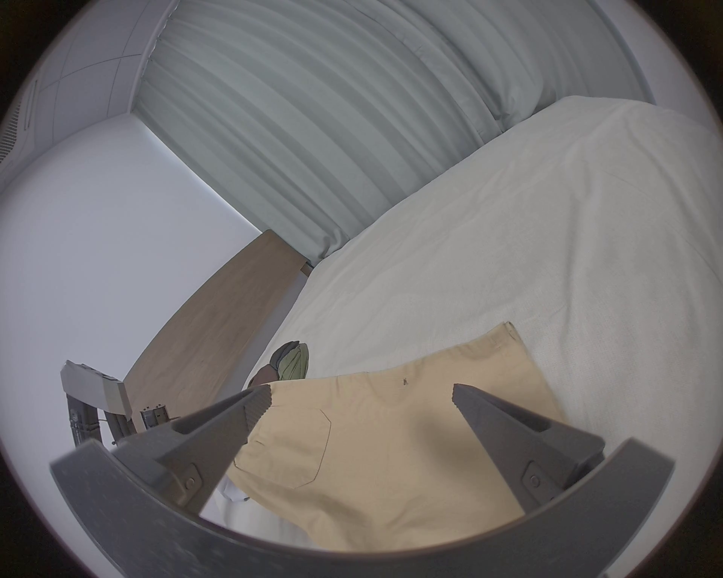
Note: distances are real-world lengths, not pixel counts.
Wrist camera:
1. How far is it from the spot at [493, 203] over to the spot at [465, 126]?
727 millimetres
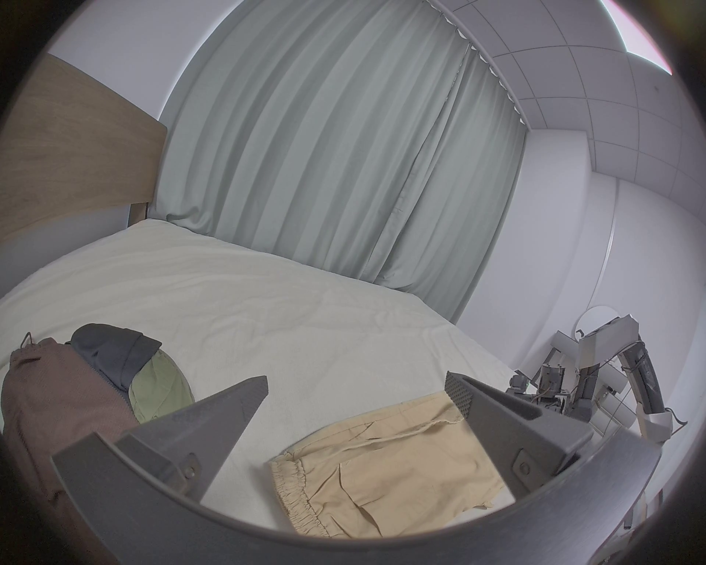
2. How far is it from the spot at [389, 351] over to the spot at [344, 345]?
158 millimetres
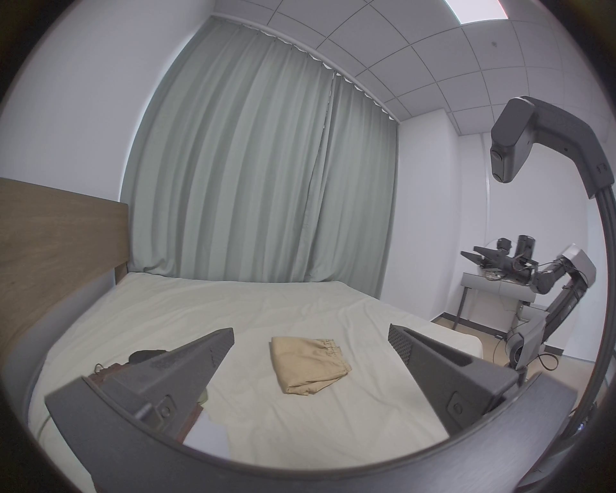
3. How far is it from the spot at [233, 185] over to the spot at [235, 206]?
163 millimetres
